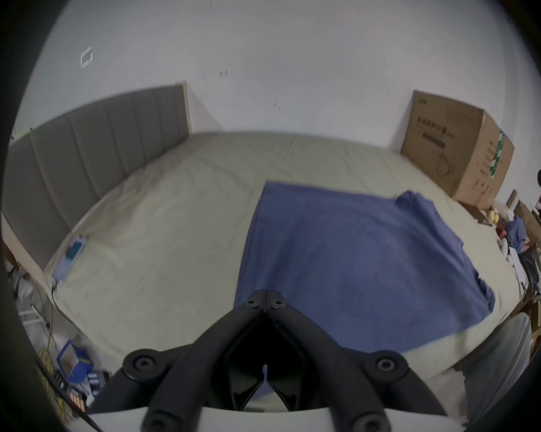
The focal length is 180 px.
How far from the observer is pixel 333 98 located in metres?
0.875

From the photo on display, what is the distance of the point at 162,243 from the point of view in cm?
32.2

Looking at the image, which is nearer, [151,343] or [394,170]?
[151,343]

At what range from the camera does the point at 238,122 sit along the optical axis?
1.023 meters

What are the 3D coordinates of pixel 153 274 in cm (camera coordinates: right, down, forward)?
(-21.4, 10.8, 26.6)

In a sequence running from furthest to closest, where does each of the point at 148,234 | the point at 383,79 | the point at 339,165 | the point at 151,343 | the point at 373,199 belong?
the point at 383,79, the point at 339,165, the point at 373,199, the point at 148,234, the point at 151,343

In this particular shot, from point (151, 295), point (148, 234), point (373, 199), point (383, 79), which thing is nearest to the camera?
point (151, 295)

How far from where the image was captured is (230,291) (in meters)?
0.261

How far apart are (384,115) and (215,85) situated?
3.622 feet

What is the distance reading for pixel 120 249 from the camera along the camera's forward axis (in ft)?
0.970

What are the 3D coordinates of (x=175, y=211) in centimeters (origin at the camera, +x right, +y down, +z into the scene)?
(-23.7, -1.1, 40.2)

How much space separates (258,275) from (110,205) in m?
0.523

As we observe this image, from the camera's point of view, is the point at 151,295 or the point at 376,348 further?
the point at 151,295

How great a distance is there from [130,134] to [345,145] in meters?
1.071

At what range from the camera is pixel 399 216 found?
0.423 meters

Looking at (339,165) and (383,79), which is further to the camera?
(383,79)

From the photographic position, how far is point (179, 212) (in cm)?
40.0

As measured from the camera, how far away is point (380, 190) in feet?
1.719

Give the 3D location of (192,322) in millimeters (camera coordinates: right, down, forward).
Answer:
(-115, 158, 213)

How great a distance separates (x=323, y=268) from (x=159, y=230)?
0.358 m

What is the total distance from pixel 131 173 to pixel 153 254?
51.0 centimetres

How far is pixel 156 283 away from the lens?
0.829 ft
